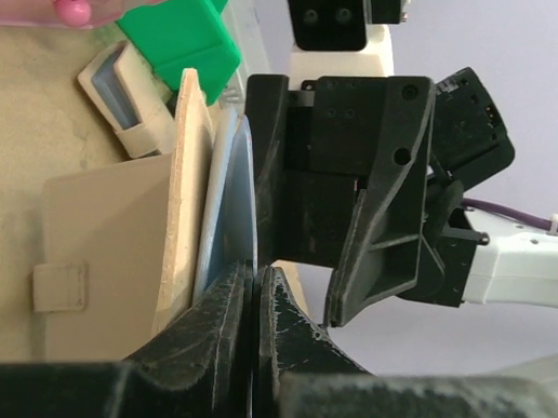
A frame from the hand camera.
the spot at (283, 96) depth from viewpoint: 0.239 m
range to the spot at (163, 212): 0.198 m
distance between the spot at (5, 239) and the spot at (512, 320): 0.685 m
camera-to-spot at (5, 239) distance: 0.224 m
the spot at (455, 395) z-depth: 0.032 m
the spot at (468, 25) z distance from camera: 0.665 m
